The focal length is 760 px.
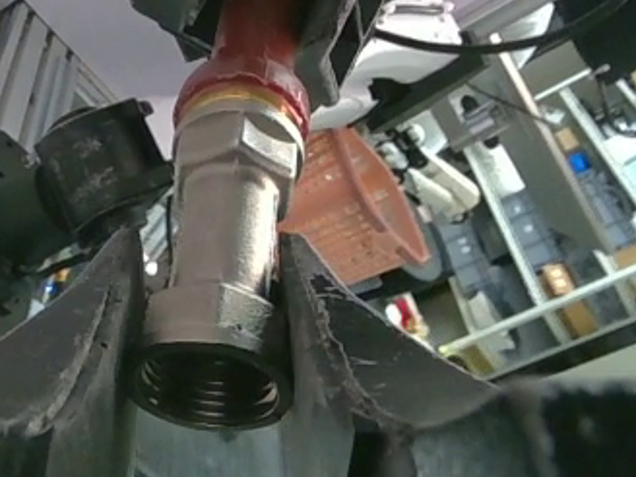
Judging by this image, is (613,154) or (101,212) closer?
(101,212)

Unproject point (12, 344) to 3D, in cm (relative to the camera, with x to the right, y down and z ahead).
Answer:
(-3.7, 1.3, 8.8)

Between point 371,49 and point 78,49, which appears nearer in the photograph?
point 371,49

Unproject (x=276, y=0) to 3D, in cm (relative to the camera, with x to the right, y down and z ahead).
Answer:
(-0.9, -5.3, 16.5)

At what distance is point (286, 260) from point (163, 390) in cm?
2.9

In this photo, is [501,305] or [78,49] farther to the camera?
[501,305]

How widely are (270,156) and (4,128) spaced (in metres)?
0.55

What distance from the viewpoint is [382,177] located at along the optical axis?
1.18 meters

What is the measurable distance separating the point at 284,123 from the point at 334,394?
7.5 centimetres

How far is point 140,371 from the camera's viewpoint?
11.6 cm

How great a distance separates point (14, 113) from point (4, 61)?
2.42 inches

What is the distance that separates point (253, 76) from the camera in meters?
0.14

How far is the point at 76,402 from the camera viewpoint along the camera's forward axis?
7.3 cm

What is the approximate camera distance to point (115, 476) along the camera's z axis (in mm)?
97

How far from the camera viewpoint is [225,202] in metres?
0.13

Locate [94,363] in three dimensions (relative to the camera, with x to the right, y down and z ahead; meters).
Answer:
(-0.025, 0.014, 0.084)

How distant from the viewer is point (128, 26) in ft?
2.59

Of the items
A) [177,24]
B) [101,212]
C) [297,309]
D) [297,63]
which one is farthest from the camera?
[101,212]

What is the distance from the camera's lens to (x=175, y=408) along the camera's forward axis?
0.403 ft

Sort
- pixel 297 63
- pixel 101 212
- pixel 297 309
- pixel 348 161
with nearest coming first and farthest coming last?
1. pixel 297 309
2. pixel 297 63
3. pixel 101 212
4. pixel 348 161

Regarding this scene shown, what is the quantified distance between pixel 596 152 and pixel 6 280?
4555 millimetres

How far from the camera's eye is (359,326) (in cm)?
9.8
